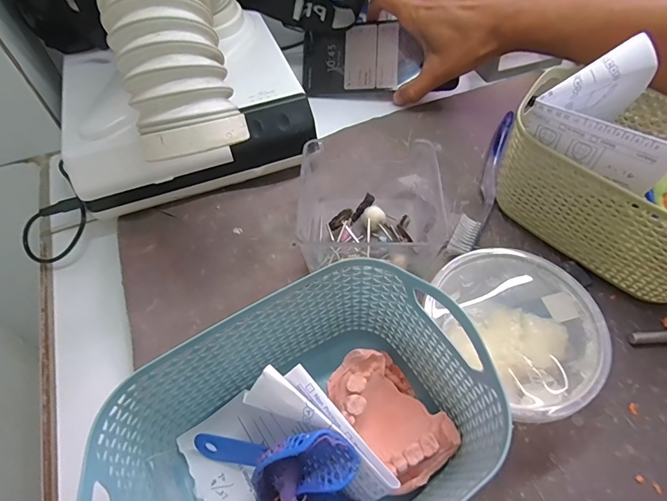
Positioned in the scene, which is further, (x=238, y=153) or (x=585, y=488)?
(x=238, y=153)

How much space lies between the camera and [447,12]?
0.35 meters

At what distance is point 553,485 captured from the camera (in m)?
0.23

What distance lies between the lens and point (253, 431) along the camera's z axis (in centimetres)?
24.0

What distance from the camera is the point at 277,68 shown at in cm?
35.2

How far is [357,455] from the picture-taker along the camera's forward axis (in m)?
0.19

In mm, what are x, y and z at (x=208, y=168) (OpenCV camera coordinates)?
(-101, -66, 324)

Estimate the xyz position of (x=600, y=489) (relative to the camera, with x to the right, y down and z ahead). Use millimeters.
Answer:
(149, 133, 225)

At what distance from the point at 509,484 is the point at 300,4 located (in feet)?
1.49

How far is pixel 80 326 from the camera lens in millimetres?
298

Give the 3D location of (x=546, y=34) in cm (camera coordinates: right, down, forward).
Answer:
(16.3, -16.5, 30.8)

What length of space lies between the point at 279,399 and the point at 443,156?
272 millimetres

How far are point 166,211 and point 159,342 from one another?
4.52 inches

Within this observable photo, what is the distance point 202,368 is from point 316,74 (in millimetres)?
339

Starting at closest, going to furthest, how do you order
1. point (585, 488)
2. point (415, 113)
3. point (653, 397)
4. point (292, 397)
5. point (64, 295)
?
point (292, 397) → point (585, 488) → point (653, 397) → point (64, 295) → point (415, 113)

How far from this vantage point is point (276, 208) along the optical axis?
336 millimetres

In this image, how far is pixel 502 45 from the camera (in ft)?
1.09

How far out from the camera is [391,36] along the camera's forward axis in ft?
1.37

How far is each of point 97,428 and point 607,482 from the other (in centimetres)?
26.7

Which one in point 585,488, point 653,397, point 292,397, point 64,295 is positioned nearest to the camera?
point 292,397

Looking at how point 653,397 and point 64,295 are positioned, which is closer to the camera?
point 653,397

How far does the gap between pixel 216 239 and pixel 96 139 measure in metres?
0.12

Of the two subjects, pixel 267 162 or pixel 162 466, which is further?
pixel 267 162
